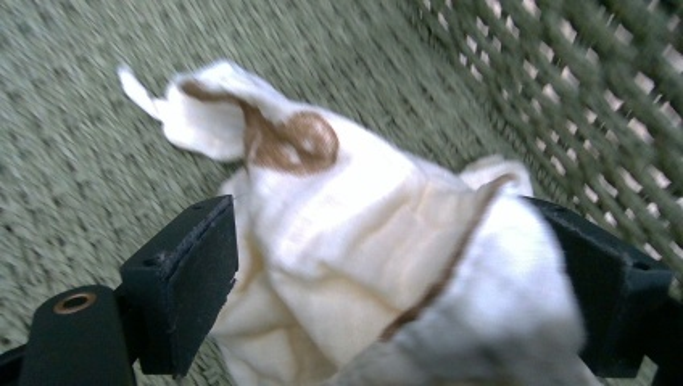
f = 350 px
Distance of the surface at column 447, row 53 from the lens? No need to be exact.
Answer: 157 millimeters
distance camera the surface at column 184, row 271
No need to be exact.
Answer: 69 millimeters
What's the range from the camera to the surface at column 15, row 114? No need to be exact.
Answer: 157 millimeters
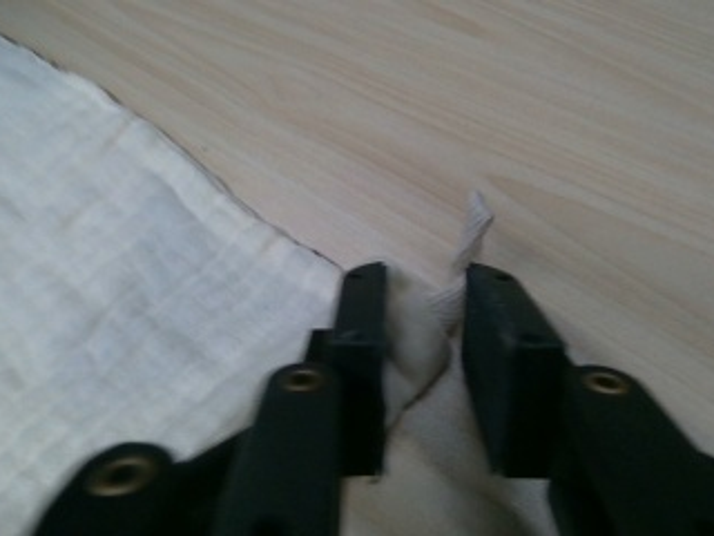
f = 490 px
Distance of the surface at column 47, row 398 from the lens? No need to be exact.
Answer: 120 millimeters
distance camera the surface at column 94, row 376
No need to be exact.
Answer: 121 millimeters
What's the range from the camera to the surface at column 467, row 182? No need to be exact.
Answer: 138 millimeters
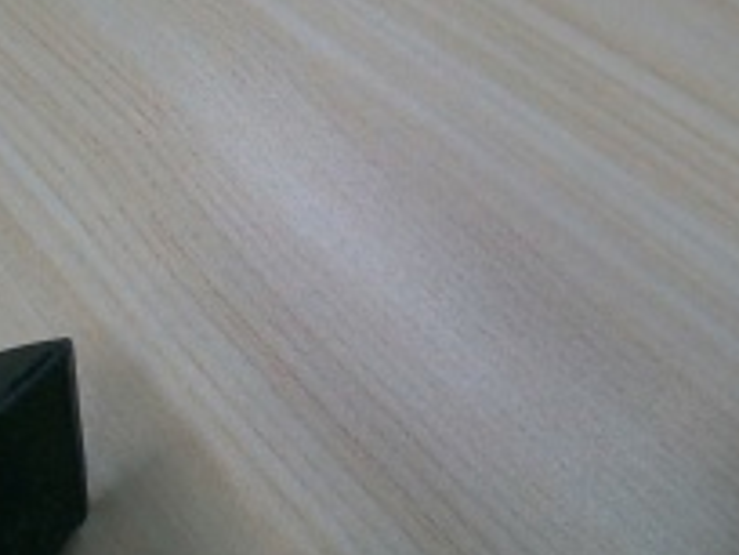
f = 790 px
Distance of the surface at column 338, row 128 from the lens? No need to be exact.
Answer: 126 millimeters
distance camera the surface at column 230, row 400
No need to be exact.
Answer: 103 millimeters
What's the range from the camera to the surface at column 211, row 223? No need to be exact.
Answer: 117 millimeters
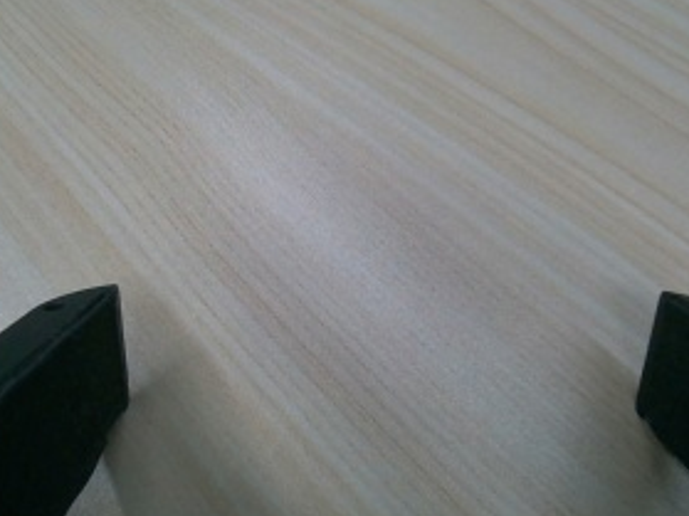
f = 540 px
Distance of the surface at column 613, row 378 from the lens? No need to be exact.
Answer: 100 millimeters
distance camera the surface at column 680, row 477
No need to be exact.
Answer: 92 millimeters
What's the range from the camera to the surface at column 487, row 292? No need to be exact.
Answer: 108 millimeters
